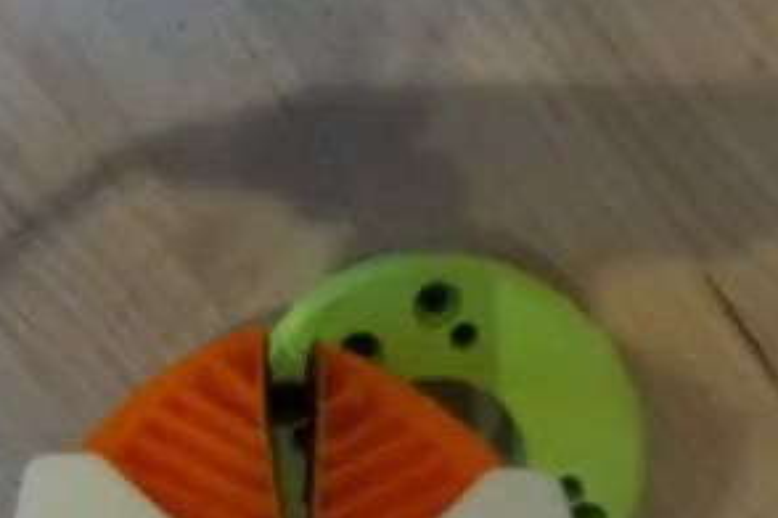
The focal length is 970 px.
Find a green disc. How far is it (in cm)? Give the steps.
Position in the image: (551, 397)
Opposite edges: (327, 279), (643, 472)
Size in the image = √((643 − 327)² + (472 − 279)²) = 370 px
Real size ≈ 8.2 cm
Depth = focal length × real size / size in the image = 970 × 8.2 / 370 = 21.5 cm
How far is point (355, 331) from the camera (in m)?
0.21
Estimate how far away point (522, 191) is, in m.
0.21
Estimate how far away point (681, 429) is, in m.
0.22
